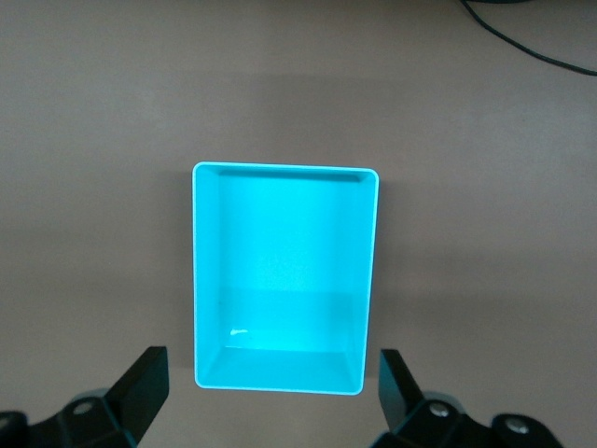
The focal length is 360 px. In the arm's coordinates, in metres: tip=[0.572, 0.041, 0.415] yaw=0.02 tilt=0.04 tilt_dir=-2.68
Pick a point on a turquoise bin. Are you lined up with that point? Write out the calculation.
Turquoise bin: pixel (284, 232)
Spot straight below the gripper: (300, 230)
Error right in the image: about -0.023 m
Error up in the image: about -0.004 m
Image right, in the arm's axes = (cos(yaw), sin(yaw)) = (cos(0.02), sin(0.02)) = (1.000, 0.020)
Image up, in the arm's axes = (-sin(yaw), cos(yaw)) = (-0.020, 1.000)
Move = error right * image right + error up * image up = -0.023 * (1.000, 0.020) + (-0.004) * (-0.020, 1.000) = (-0.023, -0.004) m
Target = tip + move = (0.572, 0.041) + (-0.023, -0.004) = (0.549, 0.037) m
Distance to move = sqrt((-0.023)^2 + (-0.004)^2) = 0.023 m
Lined up (within 0.02 m)? 0.023 >= 0.02, so no
